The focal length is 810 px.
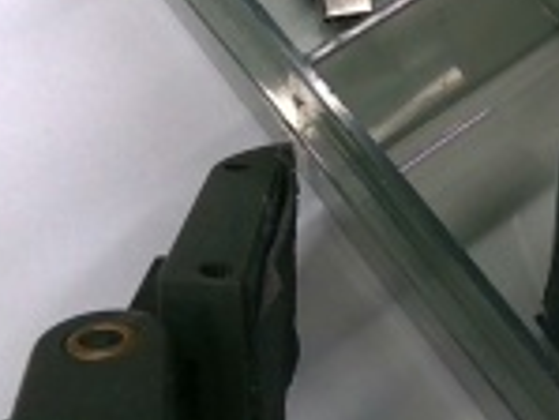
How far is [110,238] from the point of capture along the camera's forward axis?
0.115 metres

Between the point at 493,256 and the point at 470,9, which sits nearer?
the point at 470,9

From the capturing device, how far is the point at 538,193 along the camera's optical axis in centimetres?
11.1

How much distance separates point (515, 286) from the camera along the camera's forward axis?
0.107 m

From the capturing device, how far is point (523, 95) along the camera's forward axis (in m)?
0.116

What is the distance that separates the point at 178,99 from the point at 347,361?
4.5 cm

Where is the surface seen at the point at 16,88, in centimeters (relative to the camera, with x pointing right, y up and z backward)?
(-3.8, 1.8, -12.3)

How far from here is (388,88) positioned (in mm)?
94

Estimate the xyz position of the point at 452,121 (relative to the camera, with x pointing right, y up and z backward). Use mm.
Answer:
(25, 13, -115)

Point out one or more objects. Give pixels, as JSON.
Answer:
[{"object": "clear box wall", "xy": [407, 230]}]

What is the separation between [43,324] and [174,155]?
29mm

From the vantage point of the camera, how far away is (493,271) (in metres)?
0.108

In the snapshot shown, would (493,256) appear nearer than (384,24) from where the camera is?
No

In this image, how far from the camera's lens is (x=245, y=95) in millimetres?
118

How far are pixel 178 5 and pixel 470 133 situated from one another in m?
0.048

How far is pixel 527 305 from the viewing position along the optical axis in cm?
10.6
